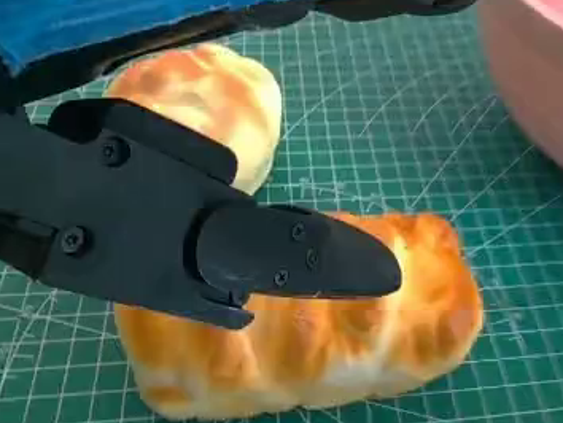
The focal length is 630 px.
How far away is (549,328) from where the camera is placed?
222 mm

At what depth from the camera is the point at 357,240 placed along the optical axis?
0.400 feet

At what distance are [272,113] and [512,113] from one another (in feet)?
0.329

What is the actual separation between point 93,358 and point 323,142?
133 mm

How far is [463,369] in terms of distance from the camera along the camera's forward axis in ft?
0.695

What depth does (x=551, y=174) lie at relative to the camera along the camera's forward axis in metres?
0.274

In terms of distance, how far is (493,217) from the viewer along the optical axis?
25.6cm

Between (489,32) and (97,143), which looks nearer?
(97,143)

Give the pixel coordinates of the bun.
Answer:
(205,102)

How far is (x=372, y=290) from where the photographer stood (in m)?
0.126

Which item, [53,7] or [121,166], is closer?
[53,7]

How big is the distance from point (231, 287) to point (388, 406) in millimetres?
124

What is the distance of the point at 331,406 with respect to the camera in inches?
8.03

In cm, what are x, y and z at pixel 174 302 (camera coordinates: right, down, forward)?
(-1.5, 1.3, 9.5)

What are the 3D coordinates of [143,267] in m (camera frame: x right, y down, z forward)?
(-0.019, 0.008, 0.090)

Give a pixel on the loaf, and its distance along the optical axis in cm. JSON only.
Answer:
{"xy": [326, 333], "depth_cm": 17.4}

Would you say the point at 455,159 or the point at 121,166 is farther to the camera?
the point at 455,159

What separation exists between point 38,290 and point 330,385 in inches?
4.55

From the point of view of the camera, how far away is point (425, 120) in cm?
29.7
